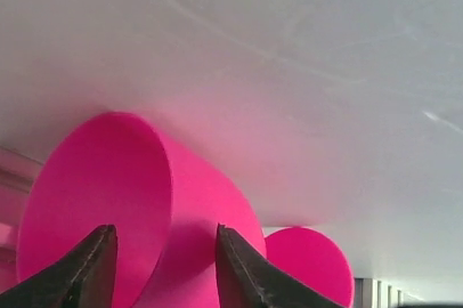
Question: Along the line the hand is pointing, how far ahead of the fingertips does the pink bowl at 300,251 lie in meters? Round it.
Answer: 0.05

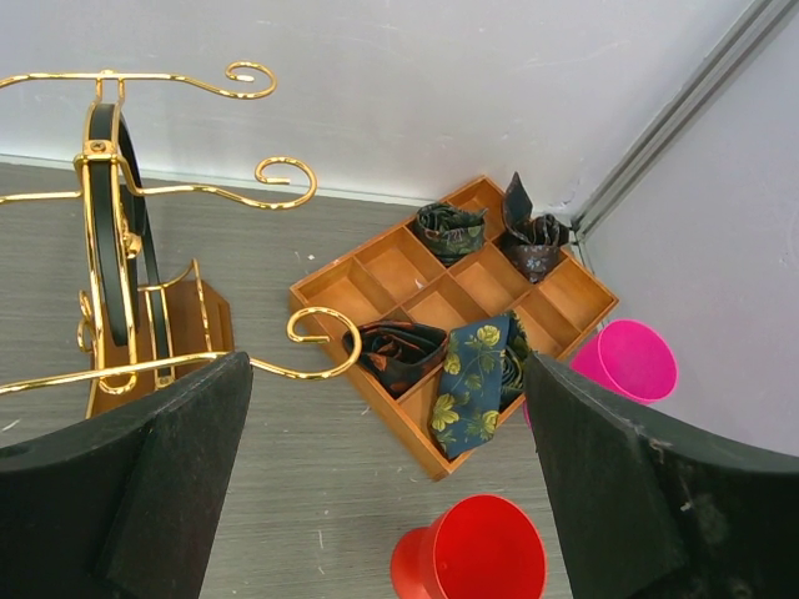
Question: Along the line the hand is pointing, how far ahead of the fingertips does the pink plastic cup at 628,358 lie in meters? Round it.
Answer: 0.20

